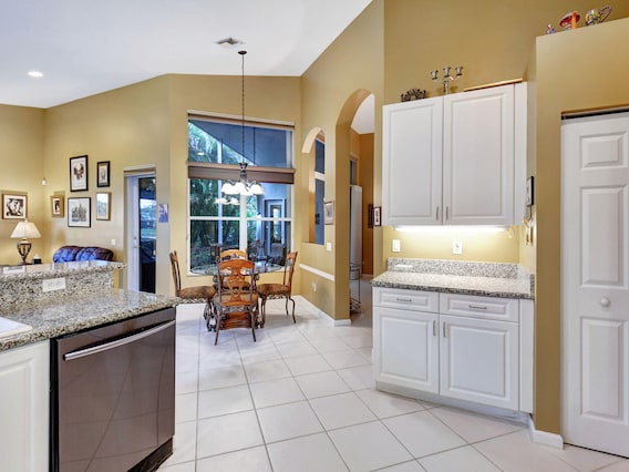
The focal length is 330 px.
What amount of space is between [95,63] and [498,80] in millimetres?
5278

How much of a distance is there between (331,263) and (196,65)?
3567 mm

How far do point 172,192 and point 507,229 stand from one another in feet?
15.0

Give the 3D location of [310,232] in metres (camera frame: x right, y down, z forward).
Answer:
(-0.06, -0.07, 5.66)

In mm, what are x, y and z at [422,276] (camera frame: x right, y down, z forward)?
(949, 355, 2906)

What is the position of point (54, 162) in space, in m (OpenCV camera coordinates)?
(-5.02, -1.43, 6.48)

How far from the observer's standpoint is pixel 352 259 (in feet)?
25.9

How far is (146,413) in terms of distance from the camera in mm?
1787

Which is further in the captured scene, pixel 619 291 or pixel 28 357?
pixel 619 291

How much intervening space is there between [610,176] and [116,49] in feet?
18.0

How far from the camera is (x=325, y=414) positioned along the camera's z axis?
239cm

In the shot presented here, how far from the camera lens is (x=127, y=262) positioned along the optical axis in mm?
5658

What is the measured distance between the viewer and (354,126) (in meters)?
7.63

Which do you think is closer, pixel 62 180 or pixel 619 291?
pixel 619 291

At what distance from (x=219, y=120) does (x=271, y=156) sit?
1.03 metres

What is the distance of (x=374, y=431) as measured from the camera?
86.3 inches

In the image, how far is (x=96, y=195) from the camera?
234 inches

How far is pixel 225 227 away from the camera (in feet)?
18.5

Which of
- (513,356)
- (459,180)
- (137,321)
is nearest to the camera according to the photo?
(137,321)

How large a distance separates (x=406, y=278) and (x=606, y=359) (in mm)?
1329

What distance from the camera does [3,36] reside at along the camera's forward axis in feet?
13.4

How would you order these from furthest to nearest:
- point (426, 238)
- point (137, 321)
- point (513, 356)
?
point (426, 238), point (513, 356), point (137, 321)

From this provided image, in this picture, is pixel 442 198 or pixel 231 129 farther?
pixel 231 129
